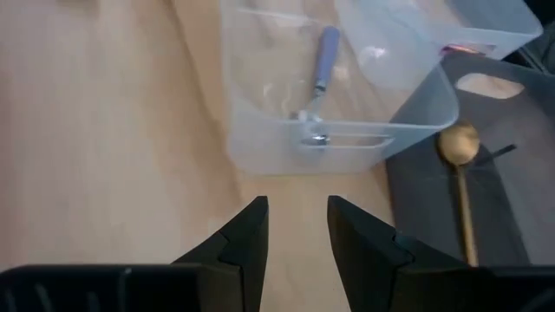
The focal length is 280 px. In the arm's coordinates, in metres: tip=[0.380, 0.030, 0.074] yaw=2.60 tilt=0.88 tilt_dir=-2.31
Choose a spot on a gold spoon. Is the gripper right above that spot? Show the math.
Gold spoon: at (459, 173)
Going straight down, the gripper lands at: (261, 246)
Error right in the picture ~ 0.178 m
Error up in the picture ~ 0.071 m
Picture right, in the arm's axes = (cos(yaw), sin(yaw)) = (cos(2.60), sin(2.60)) = (-0.857, 0.516)
Picture up, in the arm's axes = (-sin(yaw), cos(yaw)) = (-0.516, -0.857)
Move = error right * picture right + error up * picture up = 0.178 * (-0.857, 0.516) + 0.071 * (-0.516, -0.857) = (-0.189, 0.031) m
Target = tip + move = (0.380, 0.030) + (-0.189, 0.031) = (0.191, 0.061) m
Length of the move = sqrt((-0.189)**2 + 0.031**2) = 0.192 m
Lined up (within 0.02 m)? 0.192 >= 0.02, so no
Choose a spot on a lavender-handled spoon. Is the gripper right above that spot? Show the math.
Lavender-handled spoon: at (320, 78)
Going straight down, the gripper lands at: (261, 246)
Error right in the picture ~ 0.050 m
Error up in the picture ~ 0.150 m
Picture right, in the arm's axes = (cos(yaw), sin(yaw)) = (cos(2.60), sin(2.60)) = (-0.857, 0.516)
Picture up, in the arm's axes = (-sin(yaw), cos(yaw)) = (-0.516, -0.857)
Move = error right * picture right + error up * picture up = 0.050 * (-0.857, 0.516) + 0.150 * (-0.516, -0.857) = (-0.120, -0.103) m
Target = tip + move = (0.380, 0.030) + (-0.120, -0.103) = (0.260, -0.073) m
Length of the move = sqrt((-0.120)**2 + (-0.103)**2) = 0.158 m
Lined up (within 0.02 m)? 0.158 >= 0.02, so no
